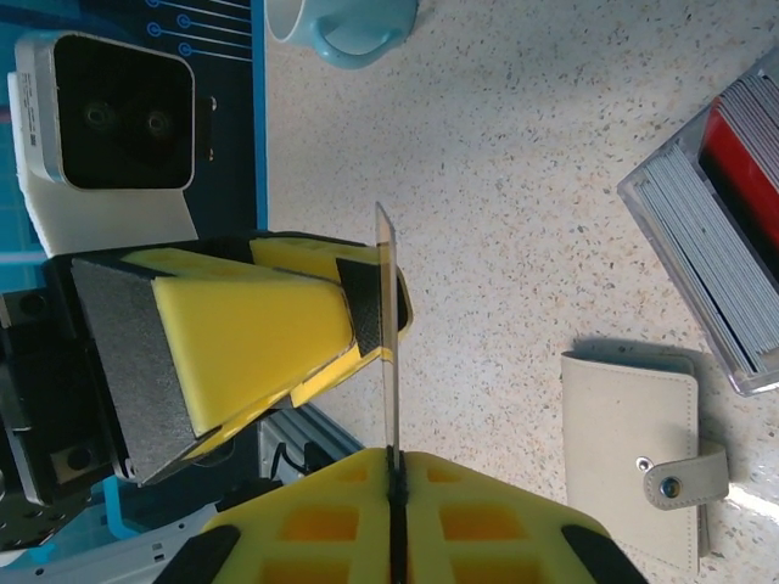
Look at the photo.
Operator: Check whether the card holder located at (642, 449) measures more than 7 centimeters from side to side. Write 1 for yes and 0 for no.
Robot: 1
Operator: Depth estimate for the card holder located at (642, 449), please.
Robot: 25 centimeters
